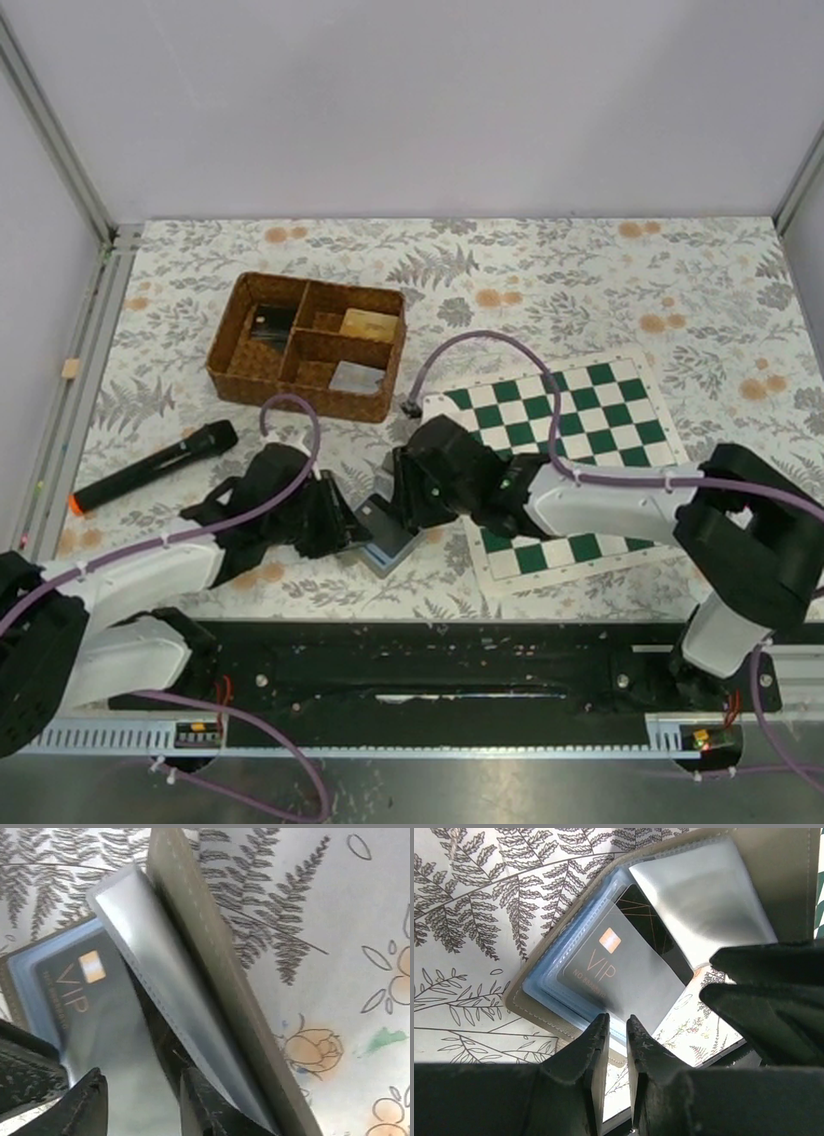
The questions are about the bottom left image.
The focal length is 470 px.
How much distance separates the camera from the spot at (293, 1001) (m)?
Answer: Roughly 0.170m.
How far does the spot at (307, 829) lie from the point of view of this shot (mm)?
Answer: The spot at (307, 829) sits about 162mm away.
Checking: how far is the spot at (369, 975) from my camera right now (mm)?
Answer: That's 162mm.
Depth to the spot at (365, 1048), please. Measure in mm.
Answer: I'd say 164mm.
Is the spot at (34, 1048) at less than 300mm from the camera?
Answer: Yes
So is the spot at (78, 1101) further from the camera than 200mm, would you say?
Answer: No
